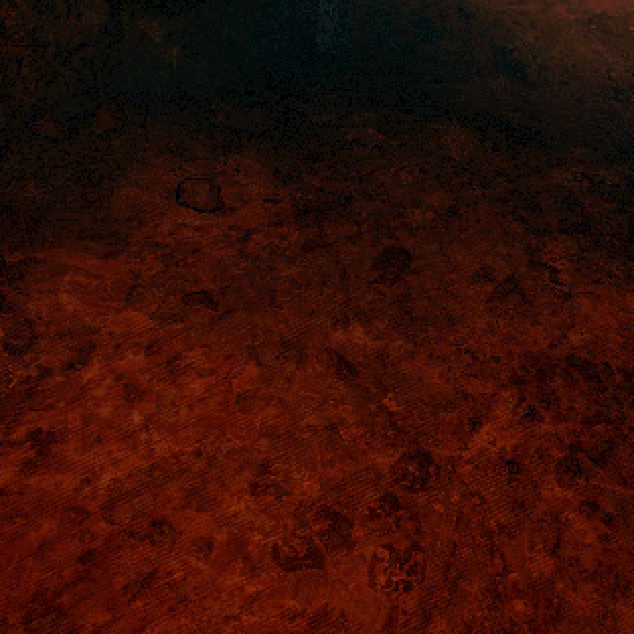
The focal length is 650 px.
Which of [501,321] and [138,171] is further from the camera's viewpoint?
[138,171]

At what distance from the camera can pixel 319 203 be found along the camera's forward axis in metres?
4.23

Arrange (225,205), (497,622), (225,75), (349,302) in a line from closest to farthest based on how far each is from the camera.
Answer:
(497,622) → (349,302) → (225,205) → (225,75)

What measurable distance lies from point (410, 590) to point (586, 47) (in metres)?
5.60

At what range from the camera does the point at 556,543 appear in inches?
100

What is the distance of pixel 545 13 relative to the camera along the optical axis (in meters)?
7.00

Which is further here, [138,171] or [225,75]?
[225,75]

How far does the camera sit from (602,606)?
91.5 inches

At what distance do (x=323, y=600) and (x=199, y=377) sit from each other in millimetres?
1234

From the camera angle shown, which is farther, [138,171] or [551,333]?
[138,171]

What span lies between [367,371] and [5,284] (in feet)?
5.73

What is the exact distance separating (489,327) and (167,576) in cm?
200

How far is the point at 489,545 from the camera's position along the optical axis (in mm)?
2551

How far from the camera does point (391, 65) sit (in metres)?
5.73

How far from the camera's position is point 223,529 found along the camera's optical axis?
106 inches

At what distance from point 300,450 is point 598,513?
1.38m

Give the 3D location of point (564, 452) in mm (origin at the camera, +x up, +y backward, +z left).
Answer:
(-650, -2894, -1184)

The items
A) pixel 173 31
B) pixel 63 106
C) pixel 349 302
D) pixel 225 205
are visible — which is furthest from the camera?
pixel 173 31

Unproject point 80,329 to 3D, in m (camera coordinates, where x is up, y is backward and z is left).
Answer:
(-0.09, -3.37, 1.09)

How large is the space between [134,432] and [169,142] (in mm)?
2182

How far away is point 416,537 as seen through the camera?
257 centimetres

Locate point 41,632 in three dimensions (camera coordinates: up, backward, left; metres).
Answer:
(-1.15, -2.40, 0.97)

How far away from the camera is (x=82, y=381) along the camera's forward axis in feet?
10.4
